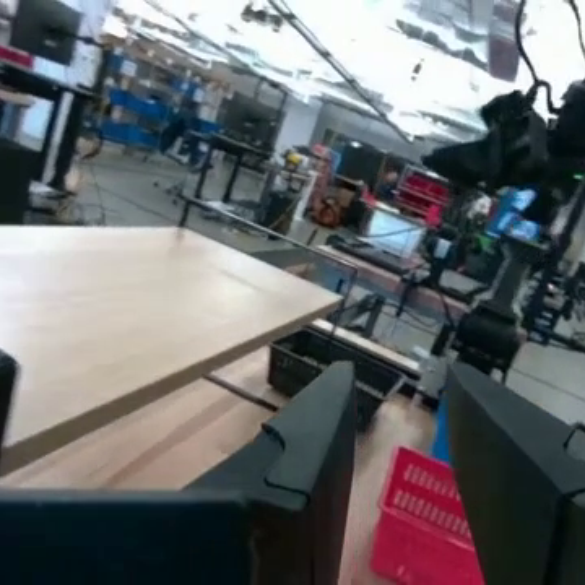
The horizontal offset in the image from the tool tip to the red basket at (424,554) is 1.4 in right.
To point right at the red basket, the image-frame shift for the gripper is down.
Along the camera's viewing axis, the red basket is 15.0 in out.
